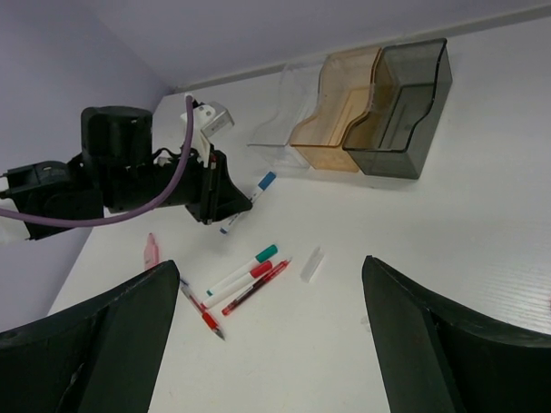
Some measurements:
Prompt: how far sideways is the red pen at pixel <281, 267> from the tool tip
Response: 0.6 cm to the right

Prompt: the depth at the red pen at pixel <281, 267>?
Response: 46.6 cm

